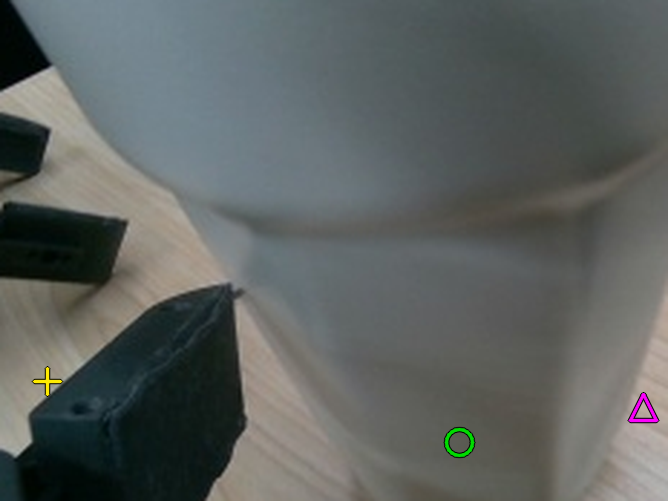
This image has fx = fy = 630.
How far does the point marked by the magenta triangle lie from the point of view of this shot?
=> ~151 mm
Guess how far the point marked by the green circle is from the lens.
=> ~103 mm
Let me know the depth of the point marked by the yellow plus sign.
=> ~214 mm
